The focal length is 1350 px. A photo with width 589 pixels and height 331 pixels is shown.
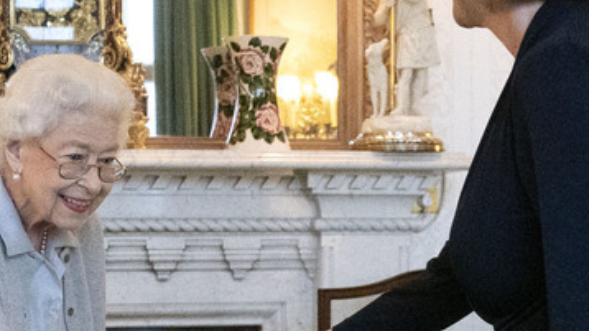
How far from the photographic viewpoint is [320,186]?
13.2ft

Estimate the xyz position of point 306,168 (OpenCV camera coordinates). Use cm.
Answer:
(4, 1, 397)

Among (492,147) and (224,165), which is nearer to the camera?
(492,147)

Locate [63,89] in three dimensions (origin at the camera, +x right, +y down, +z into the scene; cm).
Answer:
(-38, -13, 225)

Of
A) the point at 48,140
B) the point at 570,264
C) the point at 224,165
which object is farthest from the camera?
the point at 224,165

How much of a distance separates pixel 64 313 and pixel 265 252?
182 cm

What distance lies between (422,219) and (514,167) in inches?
106

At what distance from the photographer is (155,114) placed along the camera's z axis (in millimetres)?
4104

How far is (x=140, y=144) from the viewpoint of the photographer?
3.96m

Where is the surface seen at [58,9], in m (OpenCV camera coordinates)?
(-0.70, -0.46, 4.00)

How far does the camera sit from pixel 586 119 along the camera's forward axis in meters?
1.41

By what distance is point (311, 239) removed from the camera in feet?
13.6

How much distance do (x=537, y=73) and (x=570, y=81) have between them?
41mm

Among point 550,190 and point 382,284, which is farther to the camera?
point 382,284

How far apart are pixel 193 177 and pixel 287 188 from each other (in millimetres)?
300

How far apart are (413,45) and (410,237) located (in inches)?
24.2

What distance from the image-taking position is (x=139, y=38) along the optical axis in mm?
4087

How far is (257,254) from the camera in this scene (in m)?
4.11

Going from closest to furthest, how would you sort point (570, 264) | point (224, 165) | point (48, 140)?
point (570, 264) → point (48, 140) → point (224, 165)

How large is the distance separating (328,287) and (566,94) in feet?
8.92

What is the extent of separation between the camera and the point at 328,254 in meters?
4.11

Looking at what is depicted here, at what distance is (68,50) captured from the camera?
13.2 feet

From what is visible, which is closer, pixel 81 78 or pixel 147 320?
pixel 81 78
